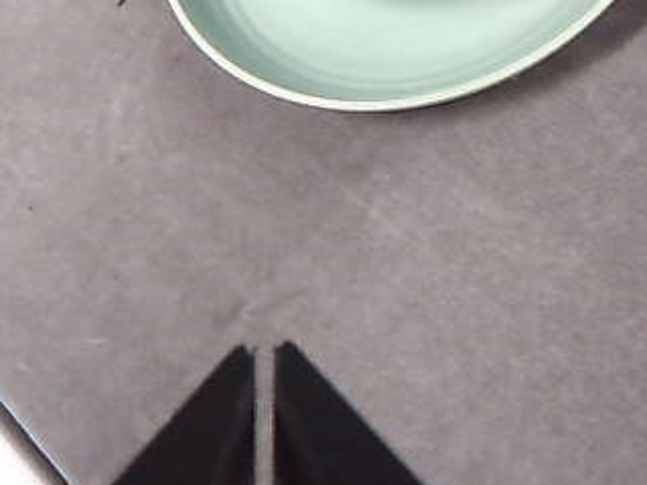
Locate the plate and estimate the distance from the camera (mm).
(487, 7), 331 mm

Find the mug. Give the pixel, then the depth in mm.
I can't tell, because I don't see any mug.

